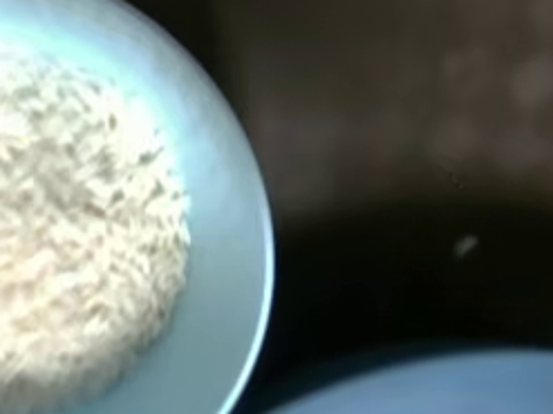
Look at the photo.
Operator: I'd like the distance from the camera to pixel (451, 135).
A. 8.0 inches B. 4.3 inches C. 14.8 inches D. 27.6 inches
Robot: A
Operator: How far would I have to move to get from pixel (79, 173) to pixel (265, 34) in a straight line?
A. 0.5 inches B. 0.8 inches C. 2.3 inches D. 1.3 inches
Robot: C
Operator: What distance is pixel (12, 408) from the camera at?
A. 25.3 inches B. 6.7 inches C. 13.1 inches D. 3.5 inches
Robot: B
Operator: Estimate the distance between the camera and pixel (477, 195).
A. 12.5 inches B. 19.3 inches C. 5.3 inches D. 8.2 inches
Robot: D
Operator: Pixel (477, 195) is how far from pixel (12, 408)?
A. 5.2 inches B. 10.3 inches
Robot: A
Operator: Can you tell if pixel (117, 233) is more than 10 inches away from the camera?
A. No B. Yes
Robot: A
Operator: What depth does the camera see pixel (79, 173) at?
A. 6.4 inches B. 2.1 inches C. 11.3 inches D. 3.6 inches
Robot: A
